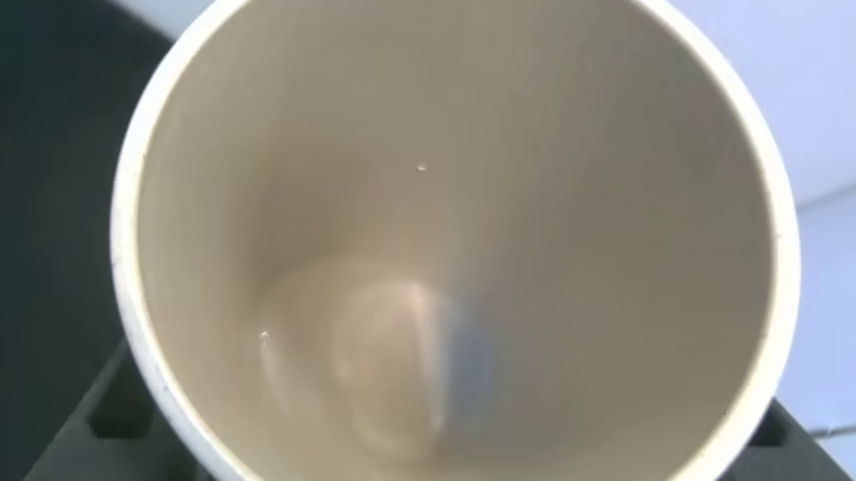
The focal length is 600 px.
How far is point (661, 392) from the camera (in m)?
0.08
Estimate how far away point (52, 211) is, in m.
0.33
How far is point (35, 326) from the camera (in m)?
0.30
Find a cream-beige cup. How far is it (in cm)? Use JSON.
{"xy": [458, 185], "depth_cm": 12.2}
